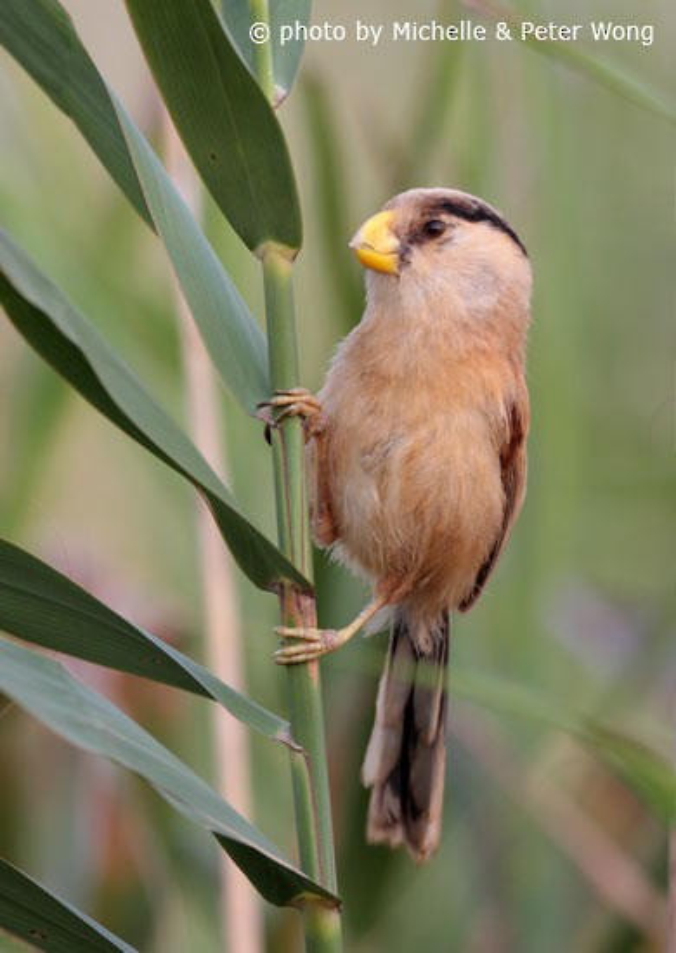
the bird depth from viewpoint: 57.7 cm.
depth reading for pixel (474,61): 64.5 cm.
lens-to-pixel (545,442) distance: 63.8 cm.
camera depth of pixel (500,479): 60.5 cm.
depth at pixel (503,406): 59.0 cm.
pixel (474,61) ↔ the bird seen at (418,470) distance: 13.7 cm.
